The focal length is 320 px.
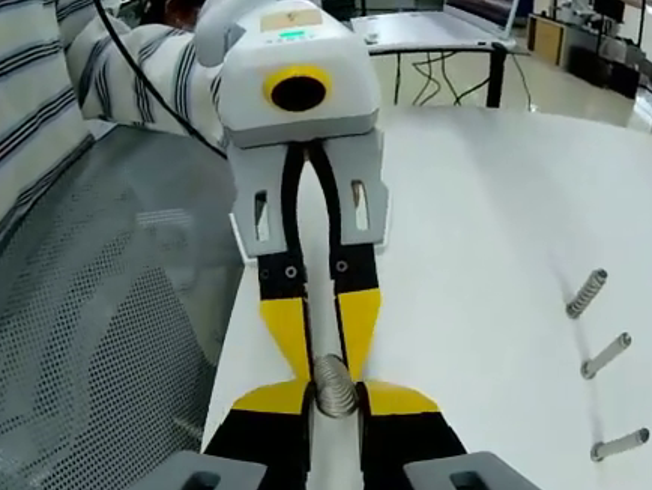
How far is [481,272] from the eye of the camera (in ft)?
0.894

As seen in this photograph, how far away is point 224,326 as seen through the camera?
0.310 m

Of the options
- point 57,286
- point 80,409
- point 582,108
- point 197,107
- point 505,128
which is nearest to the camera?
point 80,409

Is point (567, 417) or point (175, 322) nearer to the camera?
point (567, 417)

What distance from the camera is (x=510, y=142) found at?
1.407 ft

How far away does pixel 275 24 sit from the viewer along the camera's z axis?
10.5 centimetres

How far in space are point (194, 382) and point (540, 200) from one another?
0.433m

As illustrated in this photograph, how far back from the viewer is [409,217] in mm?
334

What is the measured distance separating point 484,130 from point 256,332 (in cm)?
46.2

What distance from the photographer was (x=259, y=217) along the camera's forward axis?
15.8 centimetres

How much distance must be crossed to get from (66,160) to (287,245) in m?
0.207

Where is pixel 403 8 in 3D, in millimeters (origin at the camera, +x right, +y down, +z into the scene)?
(1324, -4094, 4269)

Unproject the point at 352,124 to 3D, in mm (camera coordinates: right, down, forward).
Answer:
(13, -59, 146)

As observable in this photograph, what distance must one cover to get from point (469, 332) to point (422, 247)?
0.101 m

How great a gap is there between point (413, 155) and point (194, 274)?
1.049ft

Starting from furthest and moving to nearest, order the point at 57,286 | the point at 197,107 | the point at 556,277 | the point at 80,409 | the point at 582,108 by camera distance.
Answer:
the point at 582,108, the point at 556,277, the point at 197,107, the point at 57,286, the point at 80,409

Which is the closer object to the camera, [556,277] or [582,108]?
[556,277]

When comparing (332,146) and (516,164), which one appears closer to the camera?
(332,146)

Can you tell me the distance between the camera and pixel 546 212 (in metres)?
0.315

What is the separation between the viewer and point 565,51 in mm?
2791

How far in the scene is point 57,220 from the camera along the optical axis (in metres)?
0.183

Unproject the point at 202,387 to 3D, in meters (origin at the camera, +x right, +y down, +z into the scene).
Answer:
(-0.116, 0.132, 0.259)

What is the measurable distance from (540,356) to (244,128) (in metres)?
0.268
